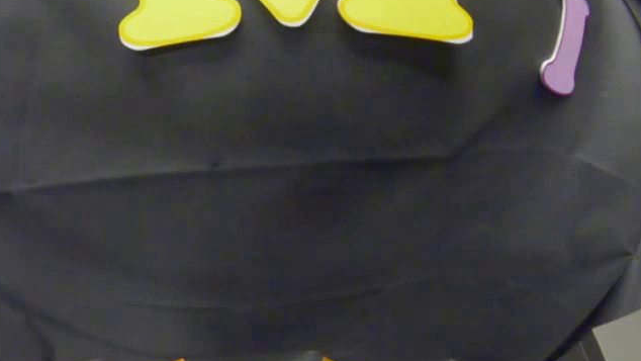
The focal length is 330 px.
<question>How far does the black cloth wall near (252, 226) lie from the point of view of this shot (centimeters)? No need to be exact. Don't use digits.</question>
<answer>forty-three centimetres</answer>
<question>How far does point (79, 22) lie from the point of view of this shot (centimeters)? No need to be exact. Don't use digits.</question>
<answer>twenty-three centimetres</answer>
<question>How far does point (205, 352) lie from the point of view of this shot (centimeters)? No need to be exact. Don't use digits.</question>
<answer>sixty-two centimetres</answer>
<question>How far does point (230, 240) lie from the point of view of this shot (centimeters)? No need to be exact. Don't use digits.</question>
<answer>forty-four centimetres</answer>
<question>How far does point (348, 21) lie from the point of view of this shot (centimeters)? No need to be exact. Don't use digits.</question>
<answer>twenty-nine centimetres</answer>
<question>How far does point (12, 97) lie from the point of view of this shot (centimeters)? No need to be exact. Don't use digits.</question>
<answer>twenty-four centimetres</answer>
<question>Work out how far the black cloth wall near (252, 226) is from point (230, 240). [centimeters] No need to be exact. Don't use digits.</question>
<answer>four centimetres</answer>
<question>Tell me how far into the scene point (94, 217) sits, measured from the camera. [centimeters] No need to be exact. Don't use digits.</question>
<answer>thirty-seven centimetres</answer>
